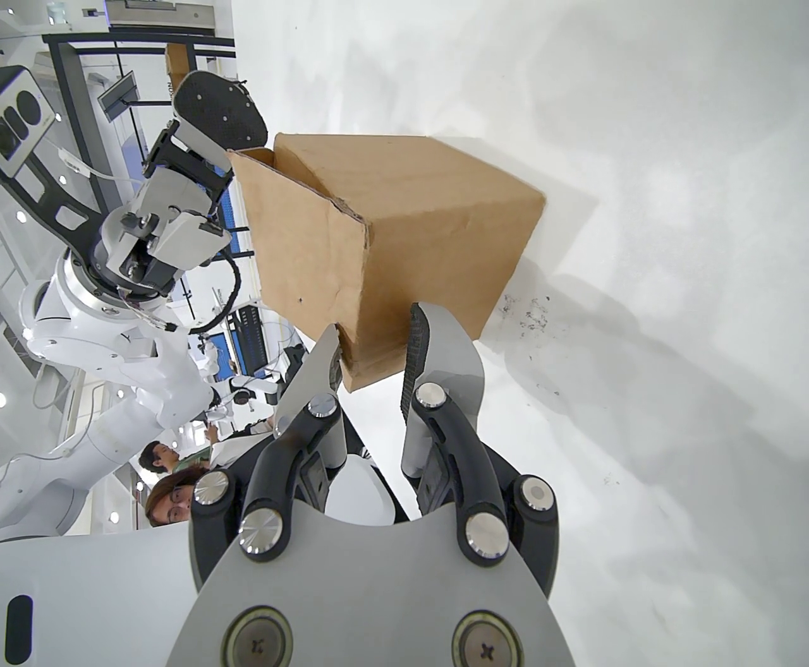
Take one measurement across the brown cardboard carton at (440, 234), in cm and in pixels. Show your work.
Physical span ≈ 12.0 cm
Opposite edges: (260, 274), (542, 212)
Apparent span = √((542 - 260)² + (274 - 212)²) = 289 px
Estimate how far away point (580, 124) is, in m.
0.096
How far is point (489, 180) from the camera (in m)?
0.116
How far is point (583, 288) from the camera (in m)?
0.110
